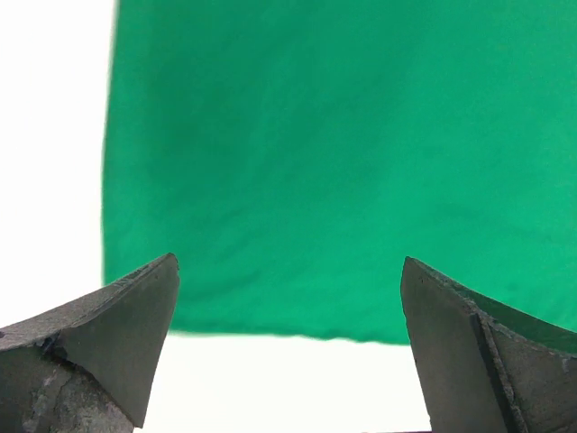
The spot at pixel (234, 203) is at a depth of 0.255 m.
The estimated depth of the spot at pixel (552, 158) from the camera is 0.308 m.
The spot at pixel (428, 402) appears at a camera distance of 0.120 m.
